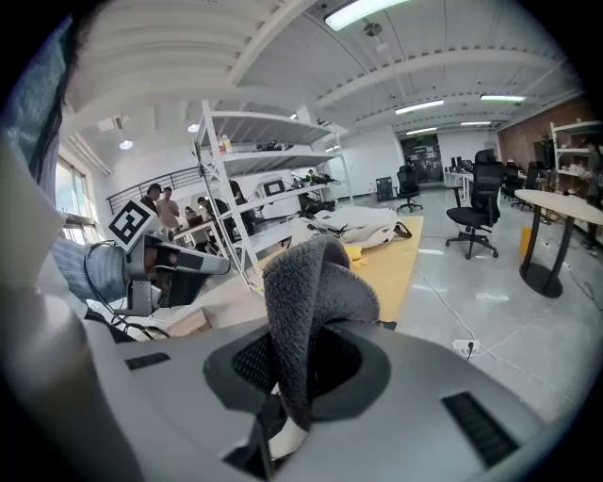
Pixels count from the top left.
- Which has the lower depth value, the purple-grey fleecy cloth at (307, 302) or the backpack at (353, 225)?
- the purple-grey fleecy cloth
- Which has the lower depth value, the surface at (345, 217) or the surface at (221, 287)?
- the surface at (345, 217)
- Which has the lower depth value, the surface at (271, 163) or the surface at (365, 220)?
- the surface at (365, 220)
